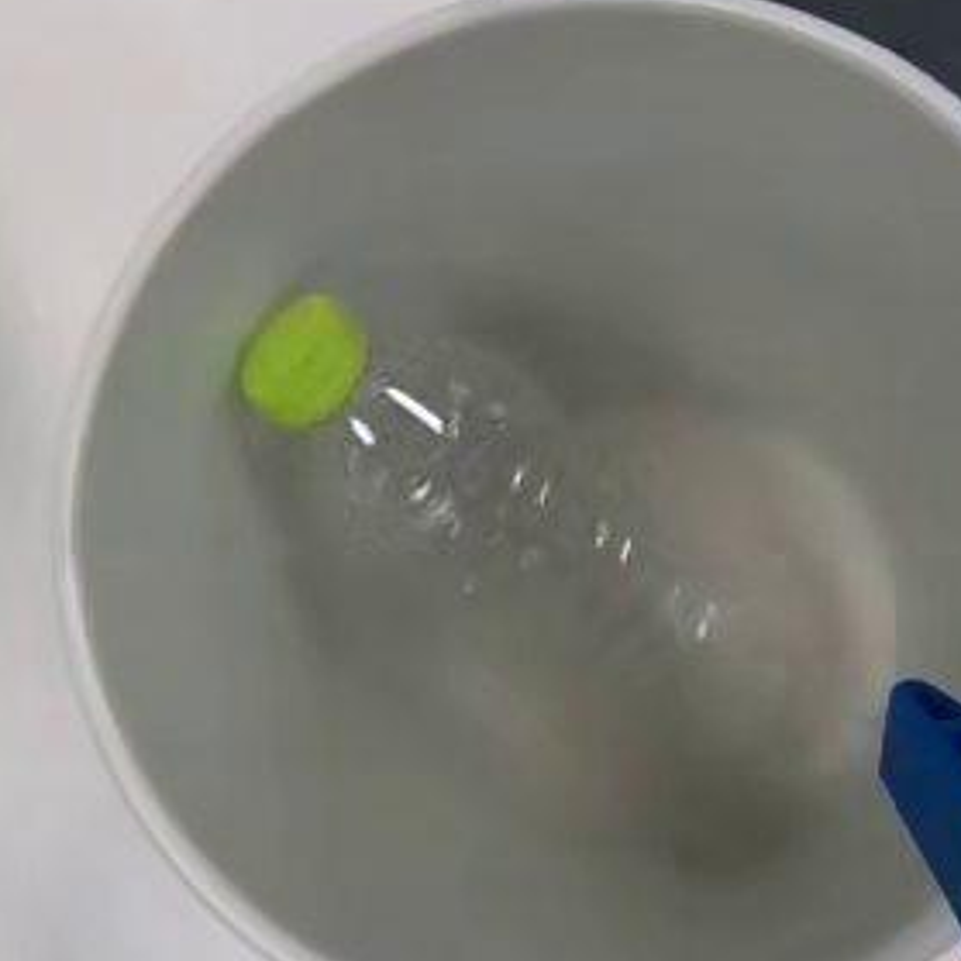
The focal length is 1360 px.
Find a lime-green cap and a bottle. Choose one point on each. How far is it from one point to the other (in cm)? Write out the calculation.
Lime-green cap: at (304, 359), depth ≈ 33.4 cm
Bottle: at (614, 666), depth ≈ 44.5 cm
Difference in the image plane ≈ 13.9 cm
Depth difference = 44.5 - 33.4 = 11.1 cm
Distance = √(difference in the image plane² + depth difference²) = √(13.9² + 11.1²) = 17.8 cm
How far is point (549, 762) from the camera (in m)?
0.432
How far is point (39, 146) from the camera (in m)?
0.609
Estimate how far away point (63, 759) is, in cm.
51.3
